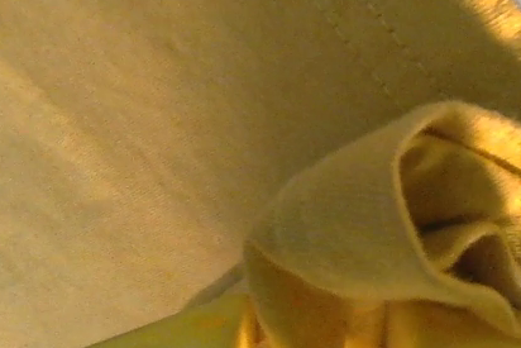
Question: Give the lateral move that would center the gripper on the cloth seen at (173, 13). Give it in centimeters.
Answer: left by 2.7 centimeters

Question: In the end effector's frame, what's the up/down move from the current aim to the cloth seen at (173, 13)? Give it in centimeters.
Answer: up by 5.2 centimeters

Question: Tell me how far into the scene the cloth seen at (173, 13) sits, measured from the camera. Give it in centimeters.
Answer: 8.9 centimeters

